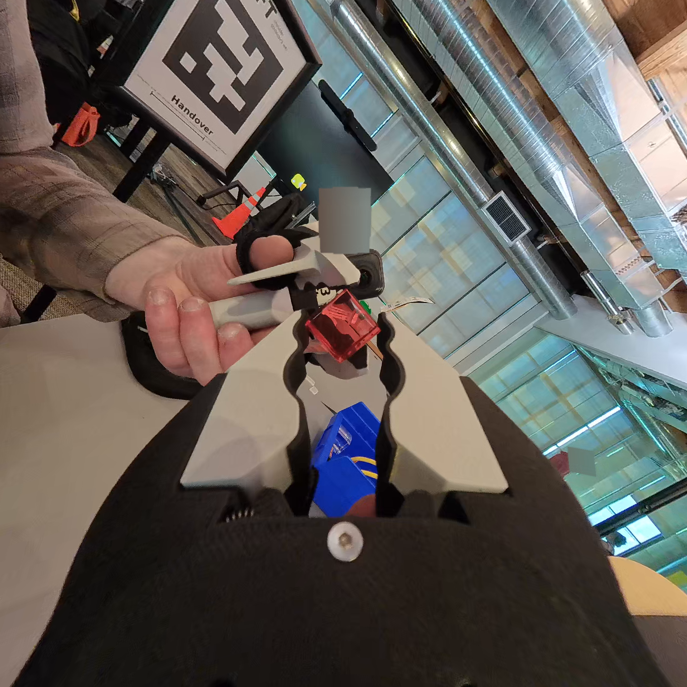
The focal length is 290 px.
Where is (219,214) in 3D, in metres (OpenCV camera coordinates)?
(-1.567, -1.626, 3.644)

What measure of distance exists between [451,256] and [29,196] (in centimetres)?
534.3

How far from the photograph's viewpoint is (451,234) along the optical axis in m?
4.851

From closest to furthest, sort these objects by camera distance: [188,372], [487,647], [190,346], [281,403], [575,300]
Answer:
[487,647], [281,403], [190,346], [188,372], [575,300]

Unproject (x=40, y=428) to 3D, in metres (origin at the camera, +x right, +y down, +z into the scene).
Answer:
(-0.262, 0.074, 0.250)

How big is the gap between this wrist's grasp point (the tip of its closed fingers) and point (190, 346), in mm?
96

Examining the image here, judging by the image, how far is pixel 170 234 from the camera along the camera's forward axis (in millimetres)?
256

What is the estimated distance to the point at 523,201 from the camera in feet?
13.650

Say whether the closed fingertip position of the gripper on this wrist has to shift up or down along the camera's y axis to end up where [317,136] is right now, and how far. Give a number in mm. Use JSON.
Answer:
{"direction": "up", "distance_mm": 2336}

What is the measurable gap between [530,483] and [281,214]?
91.87 inches

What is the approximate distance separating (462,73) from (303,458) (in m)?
3.622

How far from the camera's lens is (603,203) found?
2712 mm

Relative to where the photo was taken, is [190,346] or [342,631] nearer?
[342,631]

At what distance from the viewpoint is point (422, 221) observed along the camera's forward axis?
4.824 meters

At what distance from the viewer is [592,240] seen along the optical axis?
2818 millimetres

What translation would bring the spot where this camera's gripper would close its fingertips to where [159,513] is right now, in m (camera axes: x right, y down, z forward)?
(-0.037, 0.048, -0.096)

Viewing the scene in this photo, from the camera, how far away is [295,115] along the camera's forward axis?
3222 mm

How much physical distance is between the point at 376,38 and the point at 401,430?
16.947 feet

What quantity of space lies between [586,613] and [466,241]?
217.74 inches

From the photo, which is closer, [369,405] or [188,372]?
[188,372]

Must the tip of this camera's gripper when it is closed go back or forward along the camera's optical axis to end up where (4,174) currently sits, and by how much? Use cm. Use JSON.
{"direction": "forward", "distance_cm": 9.7}

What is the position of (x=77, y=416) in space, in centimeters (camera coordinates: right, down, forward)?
(-25.6, 7.0, 27.7)

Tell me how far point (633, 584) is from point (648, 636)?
0.051 metres

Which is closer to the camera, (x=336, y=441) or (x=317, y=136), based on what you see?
(x=336, y=441)

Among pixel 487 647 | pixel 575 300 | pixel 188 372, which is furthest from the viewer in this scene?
pixel 575 300

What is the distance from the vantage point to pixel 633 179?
6.906 feet

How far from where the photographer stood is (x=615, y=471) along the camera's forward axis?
487.0 centimetres
